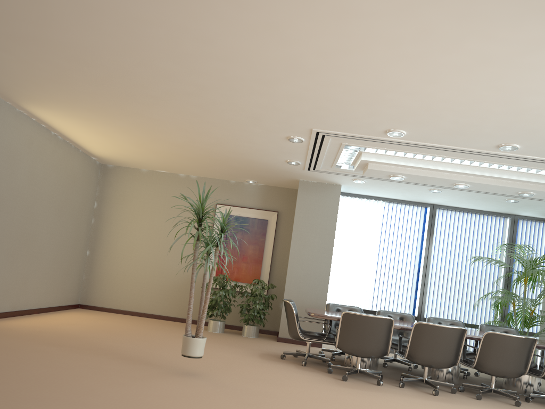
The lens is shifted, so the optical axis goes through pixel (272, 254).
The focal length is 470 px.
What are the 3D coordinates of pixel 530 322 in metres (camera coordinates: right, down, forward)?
(4.46, 1.18, 8.10)

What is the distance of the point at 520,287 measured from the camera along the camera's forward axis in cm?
939

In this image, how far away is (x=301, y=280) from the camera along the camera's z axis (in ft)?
28.5

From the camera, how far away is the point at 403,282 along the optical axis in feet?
30.9

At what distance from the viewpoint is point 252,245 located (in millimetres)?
9638

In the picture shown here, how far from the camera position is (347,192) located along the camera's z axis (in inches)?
369

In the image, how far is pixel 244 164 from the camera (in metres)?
8.19

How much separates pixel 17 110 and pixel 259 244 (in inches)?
191

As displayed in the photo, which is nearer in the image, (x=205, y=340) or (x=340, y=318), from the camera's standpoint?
(x=205, y=340)

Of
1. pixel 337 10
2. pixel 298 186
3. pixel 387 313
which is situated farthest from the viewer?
pixel 298 186

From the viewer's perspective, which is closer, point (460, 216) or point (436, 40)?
point (436, 40)

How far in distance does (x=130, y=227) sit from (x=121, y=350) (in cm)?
448

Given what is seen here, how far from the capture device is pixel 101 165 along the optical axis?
9837 millimetres

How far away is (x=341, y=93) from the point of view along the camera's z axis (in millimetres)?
4685

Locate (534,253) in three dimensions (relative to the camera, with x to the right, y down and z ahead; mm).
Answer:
(4895, -13, 8783)

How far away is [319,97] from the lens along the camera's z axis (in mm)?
4853

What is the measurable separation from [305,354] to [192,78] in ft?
13.1

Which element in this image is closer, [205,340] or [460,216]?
[205,340]

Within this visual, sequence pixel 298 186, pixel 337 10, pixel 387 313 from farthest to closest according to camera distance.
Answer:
1. pixel 298 186
2. pixel 387 313
3. pixel 337 10

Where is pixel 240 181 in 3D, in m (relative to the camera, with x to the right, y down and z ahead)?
(-0.67, -1.51, 9.70)

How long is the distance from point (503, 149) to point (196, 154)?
4688 mm

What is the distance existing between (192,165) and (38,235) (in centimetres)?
293

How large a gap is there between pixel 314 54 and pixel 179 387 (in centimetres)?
320
